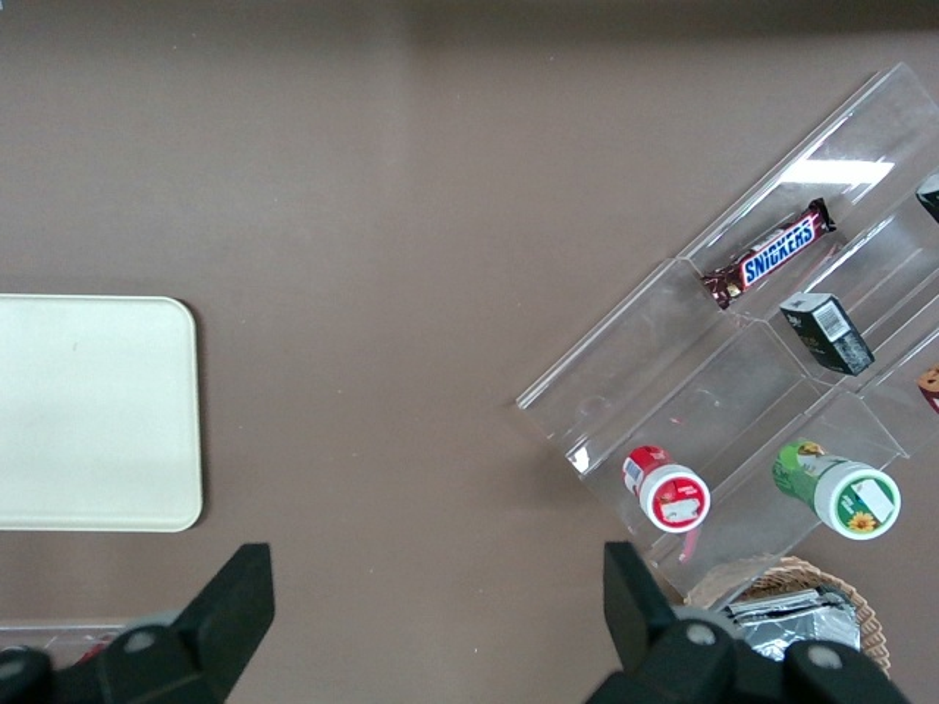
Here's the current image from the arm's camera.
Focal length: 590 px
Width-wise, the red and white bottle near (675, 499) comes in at five centimetres.
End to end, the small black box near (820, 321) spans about eight centimetres.
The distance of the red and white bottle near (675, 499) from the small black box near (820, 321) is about nineteen centimetres.
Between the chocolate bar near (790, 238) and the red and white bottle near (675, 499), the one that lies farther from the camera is the chocolate bar.
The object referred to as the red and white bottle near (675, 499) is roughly eight centimetres long.
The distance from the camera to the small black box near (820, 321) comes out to forty-eight centimetres.
